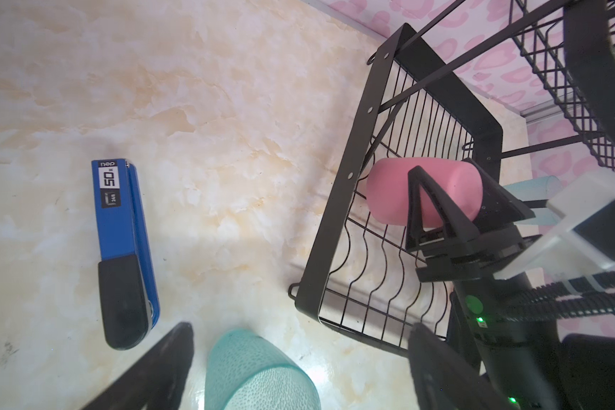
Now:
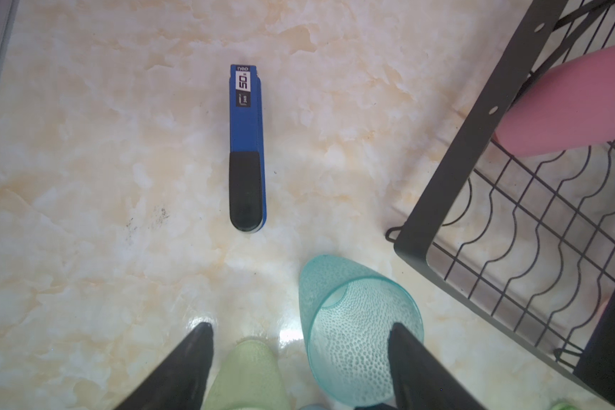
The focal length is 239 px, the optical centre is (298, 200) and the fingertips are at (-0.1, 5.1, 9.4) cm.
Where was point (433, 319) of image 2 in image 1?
[341, 354]
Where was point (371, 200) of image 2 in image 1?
[270, 262]
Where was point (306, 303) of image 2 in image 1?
[210, 406]
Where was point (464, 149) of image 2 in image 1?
[335, 209]
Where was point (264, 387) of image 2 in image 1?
out of view
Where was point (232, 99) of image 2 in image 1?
[96, 199]
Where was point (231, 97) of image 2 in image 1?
[95, 196]
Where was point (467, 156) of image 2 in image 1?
[338, 214]
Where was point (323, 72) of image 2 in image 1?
[205, 150]
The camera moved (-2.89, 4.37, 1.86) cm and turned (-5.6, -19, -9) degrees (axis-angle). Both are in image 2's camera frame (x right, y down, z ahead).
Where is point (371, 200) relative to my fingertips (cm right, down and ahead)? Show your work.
Same point in image 1: (270, 262)
Lens distortion: small, but non-square pixels can throw off triangulation
Depth ≈ 27.3 cm
Right of the camera = (x − centre x) × depth / focal length = (371 − 298) × 27.3 / 239 = 8.3 cm
Down from the camera = (y − centre y) × depth / focal length = (200 − 200) × 27.3 / 239 = 0.0 cm
From the fingertips = (right, down, depth) − fingertips = (8.3, 0.0, 27.3) − (-0.1, 5.1, 9.4) = (8.4, -5.1, 17.9) cm
Would the fingertips close on that exact spot? no
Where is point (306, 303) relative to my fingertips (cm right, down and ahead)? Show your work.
Same point in image 1: (210, 406)
Lens distortion: small, but non-square pixels can throw off triangulation
Depth ≈ 17.7 cm
Right of the camera ≈ 0.6 cm
Down from the camera ≈ 7.2 cm
From the fingertips = (right, down, depth) − fingertips = (0.6, 7.2, 17.7) − (-0.1, 5.1, 9.4) = (0.7, 2.1, 8.3) cm
Would the fingertips close on that exact spot? no
